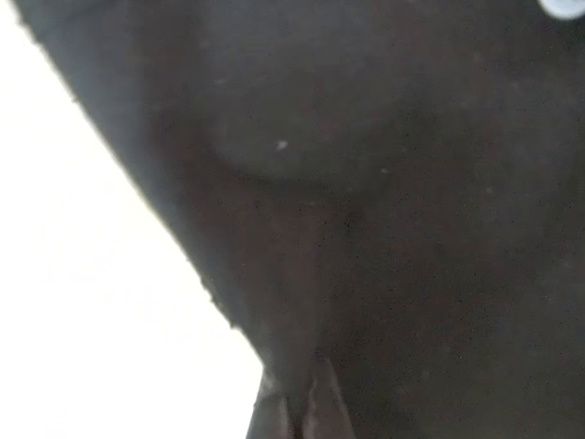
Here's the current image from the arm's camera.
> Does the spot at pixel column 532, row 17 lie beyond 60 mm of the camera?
yes
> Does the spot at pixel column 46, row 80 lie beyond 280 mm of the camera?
no
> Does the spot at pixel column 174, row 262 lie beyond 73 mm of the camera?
yes
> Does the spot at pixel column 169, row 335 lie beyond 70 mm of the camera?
yes
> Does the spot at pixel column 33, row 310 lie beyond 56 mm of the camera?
yes
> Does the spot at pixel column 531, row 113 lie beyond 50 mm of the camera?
yes
